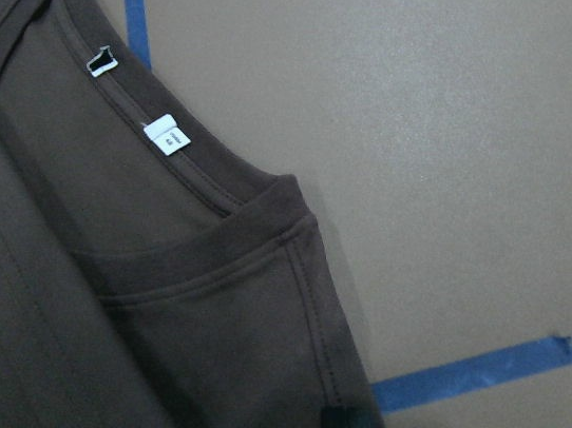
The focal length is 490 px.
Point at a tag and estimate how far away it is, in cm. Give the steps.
Location: (163, 132)
Opposite edges: (156, 143), (176, 127)
Size in pixels = sqrt((176 - 156)^2 + (143 - 127)^2) = 26 px
True size ≈ 1.1 cm
Distance = focal length * true size / size in pixels = 490 * 1.1 / 26 = 20.7 cm
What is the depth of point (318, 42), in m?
0.23
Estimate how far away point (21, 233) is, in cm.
19.9
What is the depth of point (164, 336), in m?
0.18
